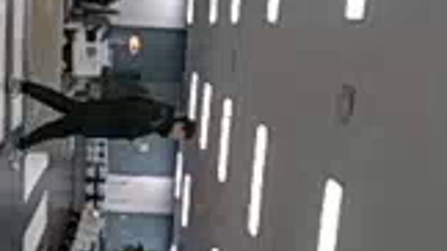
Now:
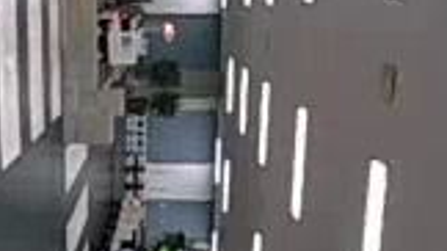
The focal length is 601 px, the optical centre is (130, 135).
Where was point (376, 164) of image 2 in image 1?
[332, 183]
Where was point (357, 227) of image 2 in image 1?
[311, 245]
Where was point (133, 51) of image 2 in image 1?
[98, 62]
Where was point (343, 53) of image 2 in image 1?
[303, 74]
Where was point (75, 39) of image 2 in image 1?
[40, 48]
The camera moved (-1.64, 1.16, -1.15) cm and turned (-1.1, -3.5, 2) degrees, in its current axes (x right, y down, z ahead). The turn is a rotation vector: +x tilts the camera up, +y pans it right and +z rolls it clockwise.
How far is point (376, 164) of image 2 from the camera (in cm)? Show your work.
In image 1: (332, 183)
Lens distortion: small
With the camera's turn undone = (332, 183) rotated by (1.1, 3.5, -2) degrees = (375, 164)
Disparity in x = 375 − 376 = -1 px, too small to triangulate
Estimated depth ≈ 424.9 cm
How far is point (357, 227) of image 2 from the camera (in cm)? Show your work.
In image 1: (311, 245)
Lens distortion: small
With the camera's turn undone = (311, 245) rotated by (1.1, 3.5, -2) degrees = (355, 228)
Disparity in x = 355 − 357 = -2 px, too small to triangulate
Estimated depth ≈ 466.9 cm
